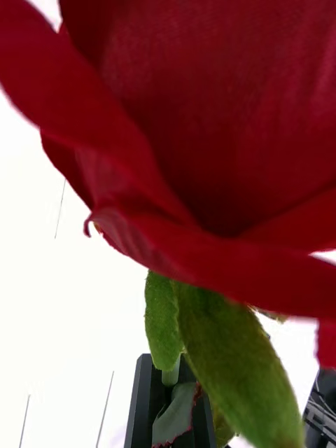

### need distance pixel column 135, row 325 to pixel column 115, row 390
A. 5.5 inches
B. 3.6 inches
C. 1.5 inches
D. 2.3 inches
D

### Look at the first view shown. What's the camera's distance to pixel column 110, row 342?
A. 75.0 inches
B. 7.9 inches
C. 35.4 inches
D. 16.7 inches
B

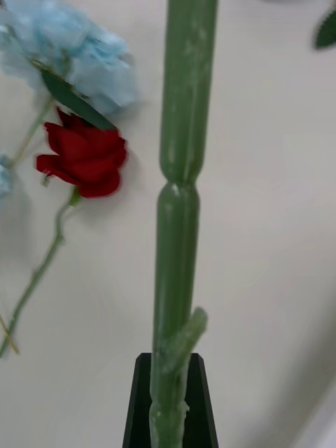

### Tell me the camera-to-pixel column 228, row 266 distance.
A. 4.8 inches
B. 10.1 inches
B

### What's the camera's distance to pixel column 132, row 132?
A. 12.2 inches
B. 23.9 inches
A

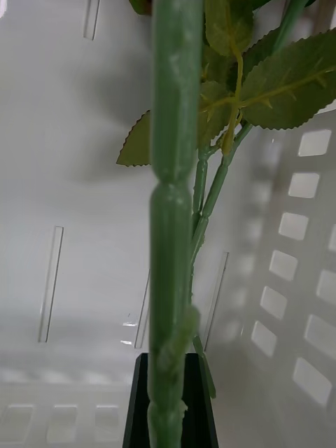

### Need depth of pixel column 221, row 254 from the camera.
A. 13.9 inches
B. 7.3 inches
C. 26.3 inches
B

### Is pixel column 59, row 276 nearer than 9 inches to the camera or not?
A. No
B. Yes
B

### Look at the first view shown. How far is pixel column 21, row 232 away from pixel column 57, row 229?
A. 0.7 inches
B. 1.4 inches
A

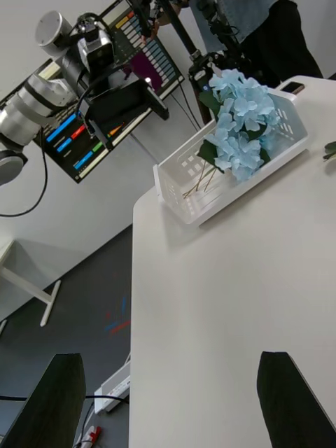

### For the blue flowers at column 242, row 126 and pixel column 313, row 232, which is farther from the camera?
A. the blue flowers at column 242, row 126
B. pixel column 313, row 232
A

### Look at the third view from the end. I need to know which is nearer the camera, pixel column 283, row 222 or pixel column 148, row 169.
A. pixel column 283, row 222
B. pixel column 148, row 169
A

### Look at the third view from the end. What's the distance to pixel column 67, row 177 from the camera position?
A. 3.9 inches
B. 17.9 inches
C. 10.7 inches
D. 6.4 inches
C

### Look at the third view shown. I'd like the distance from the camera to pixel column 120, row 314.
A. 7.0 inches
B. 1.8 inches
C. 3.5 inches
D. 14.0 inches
A

